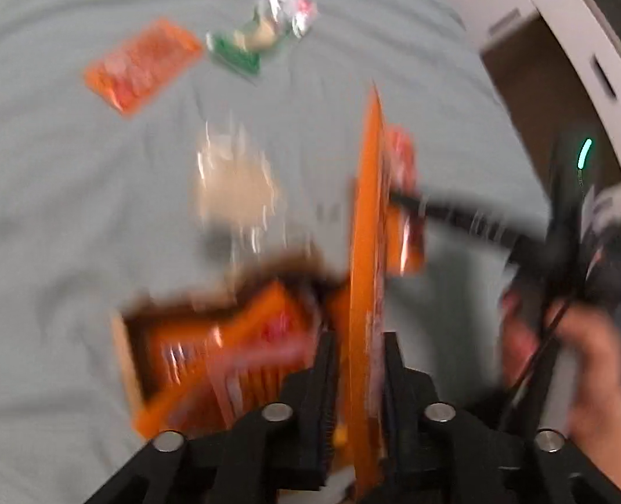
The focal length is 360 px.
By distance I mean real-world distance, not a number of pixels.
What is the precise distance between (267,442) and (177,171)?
23.2 centimetres

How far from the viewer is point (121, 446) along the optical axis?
0.19 m

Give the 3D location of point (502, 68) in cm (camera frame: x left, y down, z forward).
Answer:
(-68.4, -68.7, 105.9)

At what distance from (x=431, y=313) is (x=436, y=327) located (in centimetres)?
1.6

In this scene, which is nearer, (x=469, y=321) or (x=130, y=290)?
(x=130, y=290)

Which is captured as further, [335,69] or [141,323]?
[335,69]

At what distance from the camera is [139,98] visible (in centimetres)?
25.1

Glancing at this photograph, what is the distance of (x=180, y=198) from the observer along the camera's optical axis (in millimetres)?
253

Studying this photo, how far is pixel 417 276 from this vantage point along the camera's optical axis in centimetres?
34.4

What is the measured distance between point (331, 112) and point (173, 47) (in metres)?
0.17

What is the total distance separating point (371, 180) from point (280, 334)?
102 millimetres

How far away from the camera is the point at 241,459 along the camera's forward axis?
64mm

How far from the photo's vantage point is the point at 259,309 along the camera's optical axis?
0.18 metres

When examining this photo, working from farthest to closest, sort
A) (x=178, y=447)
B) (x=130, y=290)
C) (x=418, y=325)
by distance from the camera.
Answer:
(x=418, y=325) > (x=130, y=290) > (x=178, y=447)

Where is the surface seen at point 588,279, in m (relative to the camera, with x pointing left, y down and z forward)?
(-0.154, 0.016, 0.157)

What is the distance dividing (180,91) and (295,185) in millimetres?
132

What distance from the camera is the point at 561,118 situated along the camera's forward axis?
3.230ft

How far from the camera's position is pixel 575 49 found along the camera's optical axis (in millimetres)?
704

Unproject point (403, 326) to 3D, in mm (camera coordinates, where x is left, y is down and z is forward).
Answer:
(-85, 70, 322)

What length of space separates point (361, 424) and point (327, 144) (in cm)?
28.5

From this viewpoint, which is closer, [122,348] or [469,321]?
[122,348]

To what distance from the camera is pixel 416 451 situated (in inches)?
2.63

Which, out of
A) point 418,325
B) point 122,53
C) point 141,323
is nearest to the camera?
point 141,323
